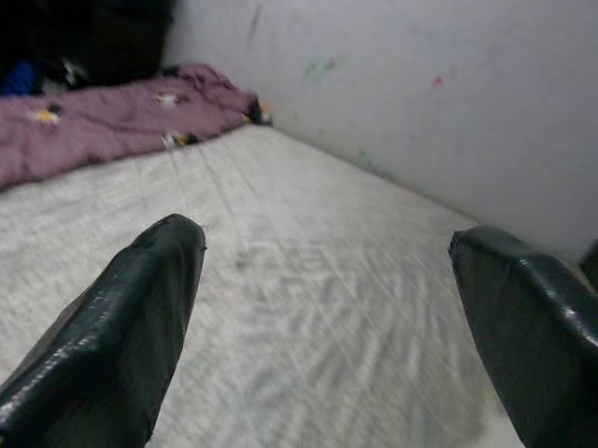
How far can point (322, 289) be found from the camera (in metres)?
0.737

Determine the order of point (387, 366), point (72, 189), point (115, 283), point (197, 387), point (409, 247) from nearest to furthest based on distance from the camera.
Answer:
point (115, 283)
point (197, 387)
point (387, 366)
point (72, 189)
point (409, 247)

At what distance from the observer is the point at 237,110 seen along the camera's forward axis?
141.1cm

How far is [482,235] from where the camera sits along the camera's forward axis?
0.297ft

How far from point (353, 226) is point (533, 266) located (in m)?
0.943

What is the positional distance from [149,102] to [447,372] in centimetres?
115.1

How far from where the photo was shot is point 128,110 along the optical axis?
114.2 centimetres

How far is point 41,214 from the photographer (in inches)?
26.71

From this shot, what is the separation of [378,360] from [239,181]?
1.962 feet

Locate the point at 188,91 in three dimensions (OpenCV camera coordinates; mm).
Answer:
(-413, -483, 1423)

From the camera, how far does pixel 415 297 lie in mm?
815

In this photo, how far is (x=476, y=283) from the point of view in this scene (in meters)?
0.089

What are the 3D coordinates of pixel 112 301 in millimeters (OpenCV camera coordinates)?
(-30, 13, 61)

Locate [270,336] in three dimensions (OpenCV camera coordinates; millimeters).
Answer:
(-44, 182, 593)

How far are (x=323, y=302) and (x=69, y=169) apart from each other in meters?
0.608

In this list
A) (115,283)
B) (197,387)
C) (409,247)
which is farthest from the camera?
(409,247)

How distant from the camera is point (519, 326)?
0.237ft

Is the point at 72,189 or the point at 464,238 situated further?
the point at 72,189

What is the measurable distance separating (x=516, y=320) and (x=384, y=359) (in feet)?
1.971

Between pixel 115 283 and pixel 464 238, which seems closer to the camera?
pixel 115 283

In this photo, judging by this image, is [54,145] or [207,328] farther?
[54,145]

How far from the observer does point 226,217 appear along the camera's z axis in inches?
33.41

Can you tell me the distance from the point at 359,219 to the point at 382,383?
53.5 cm
